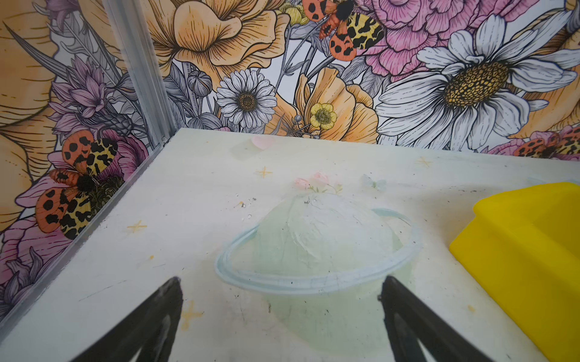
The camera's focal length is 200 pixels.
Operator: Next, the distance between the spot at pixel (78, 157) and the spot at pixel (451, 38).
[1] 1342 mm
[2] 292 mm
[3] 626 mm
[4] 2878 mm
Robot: [3]
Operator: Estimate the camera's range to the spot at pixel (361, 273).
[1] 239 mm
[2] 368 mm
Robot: [1]
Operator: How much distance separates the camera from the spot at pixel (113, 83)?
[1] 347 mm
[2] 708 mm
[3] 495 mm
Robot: [1]
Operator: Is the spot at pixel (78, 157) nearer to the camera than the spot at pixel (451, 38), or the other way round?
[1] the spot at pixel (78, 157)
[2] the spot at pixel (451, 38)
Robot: [1]
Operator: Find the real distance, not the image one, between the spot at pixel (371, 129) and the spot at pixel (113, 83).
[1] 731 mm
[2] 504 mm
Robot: [2]
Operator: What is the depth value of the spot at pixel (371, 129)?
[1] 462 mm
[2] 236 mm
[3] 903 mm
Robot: [1]
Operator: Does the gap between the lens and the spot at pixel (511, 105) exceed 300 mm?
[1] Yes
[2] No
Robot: [1]
